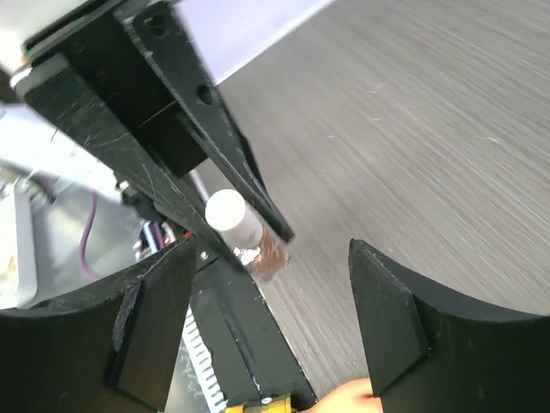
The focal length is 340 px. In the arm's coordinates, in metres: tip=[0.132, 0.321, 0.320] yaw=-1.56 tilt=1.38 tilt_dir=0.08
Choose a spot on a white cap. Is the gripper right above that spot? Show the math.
White cap: pixel (228, 214)
Going straight down, the gripper lands at: (269, 246)
Gap right in the picture ≈ -0.005 m
Gap up in the picture ≈ 0.002 m
Picture right, in the arm's axes = (cos(yaw), sin(yaw)) = (cos(-1.56), sin(-1.56)) = (0.011, -1.000)
Picture up, in the arm's axes = (-sin(yaw), cos(yaw)) = (1.000, 0.011)
Move = gap right × picture right + gap up × picture up = -0.005 × (0.011, -1.000) + 0.002 × (1.000, 0.011) = (0.002, 0.005) m
Goal = tip + move = (0.132, 0.321) + (0.002, 0.005) = (0.134, 0.326) m
Distance to move = √(0.002² + 0.005²) = 0.005 m
Lined up (within 0.02 m)? 0.005 < 0.02, so yes
